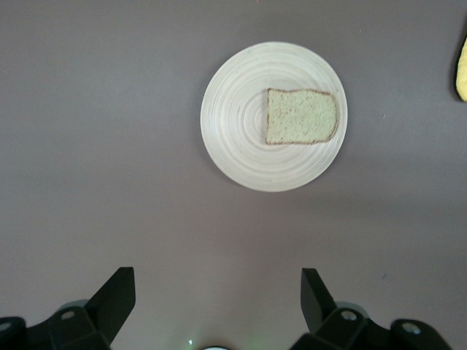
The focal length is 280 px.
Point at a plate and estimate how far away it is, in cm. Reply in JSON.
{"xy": [234, 107], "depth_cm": 60.4}
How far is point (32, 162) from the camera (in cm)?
67.5
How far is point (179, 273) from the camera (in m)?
0.707
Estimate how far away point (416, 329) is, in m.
0.094
